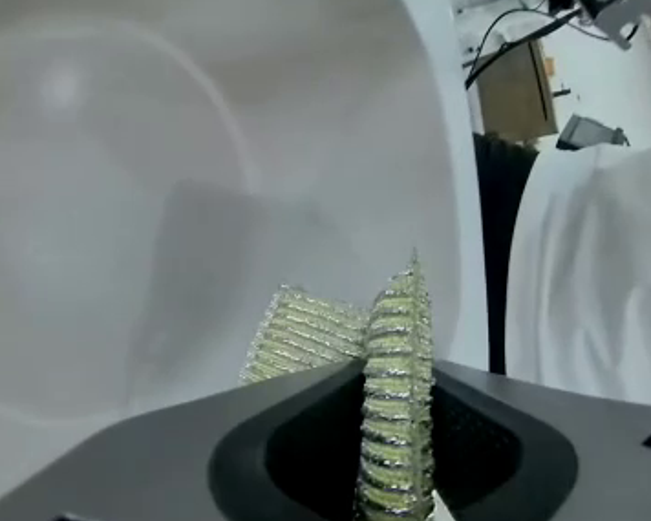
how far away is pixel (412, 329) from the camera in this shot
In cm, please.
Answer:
9.4 cm from the camera.
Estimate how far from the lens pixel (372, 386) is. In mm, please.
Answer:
Pixel (372, 386) sits about 93 mm away.
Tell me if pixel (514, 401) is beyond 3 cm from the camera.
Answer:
yes
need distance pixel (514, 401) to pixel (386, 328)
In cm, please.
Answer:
It comes to 4.9 cm.
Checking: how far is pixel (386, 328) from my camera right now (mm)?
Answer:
About 98 mm.
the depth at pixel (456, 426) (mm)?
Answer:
Somewhere near 73 mm.
